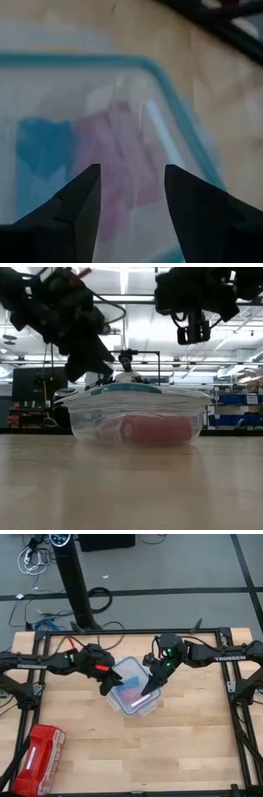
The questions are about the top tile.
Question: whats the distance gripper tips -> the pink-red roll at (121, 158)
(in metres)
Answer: 0.165

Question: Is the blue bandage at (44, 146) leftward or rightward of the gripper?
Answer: left

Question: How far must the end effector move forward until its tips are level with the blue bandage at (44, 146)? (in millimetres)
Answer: 123

